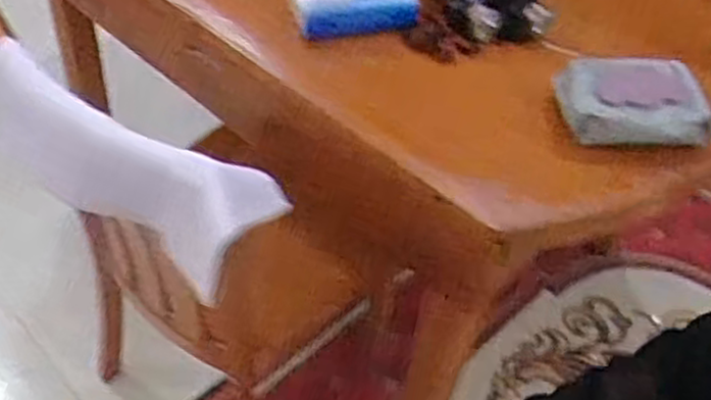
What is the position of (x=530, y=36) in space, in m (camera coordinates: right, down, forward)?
(0.258, -0.242, 1.142)

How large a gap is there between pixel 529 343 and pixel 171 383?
71.0 centimetres

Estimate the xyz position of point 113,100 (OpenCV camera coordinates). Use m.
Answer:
(-0.527, -0.217, 1.666)

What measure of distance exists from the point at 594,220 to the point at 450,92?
10.39 inches

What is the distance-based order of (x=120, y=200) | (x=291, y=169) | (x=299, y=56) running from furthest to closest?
(x=291, y=169) → (x=299, y=56) → (x=120, y=200)

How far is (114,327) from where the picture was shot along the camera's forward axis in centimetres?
153.2

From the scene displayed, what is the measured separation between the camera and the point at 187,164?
73.8 cm

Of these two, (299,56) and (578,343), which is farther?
(578,343)

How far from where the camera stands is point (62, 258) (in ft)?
4.98

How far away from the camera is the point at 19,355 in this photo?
145.7 centimetres

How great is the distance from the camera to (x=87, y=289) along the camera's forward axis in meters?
1.52

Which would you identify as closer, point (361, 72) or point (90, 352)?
point (361, 72)

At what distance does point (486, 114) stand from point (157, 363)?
2.792 ft

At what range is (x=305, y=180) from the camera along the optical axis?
1.14m

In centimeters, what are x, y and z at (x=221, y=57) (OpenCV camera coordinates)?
(-19.7, -21.0, 112.7)

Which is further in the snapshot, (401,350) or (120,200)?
(401,350)

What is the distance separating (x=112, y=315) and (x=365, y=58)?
0.80m

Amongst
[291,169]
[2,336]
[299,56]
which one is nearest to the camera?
[299,56]

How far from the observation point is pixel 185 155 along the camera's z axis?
73.9 cm

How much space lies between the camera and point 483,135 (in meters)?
1.10

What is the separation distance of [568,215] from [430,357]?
0.69 m

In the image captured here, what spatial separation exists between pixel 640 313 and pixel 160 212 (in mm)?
1214

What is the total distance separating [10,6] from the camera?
2.49 meters
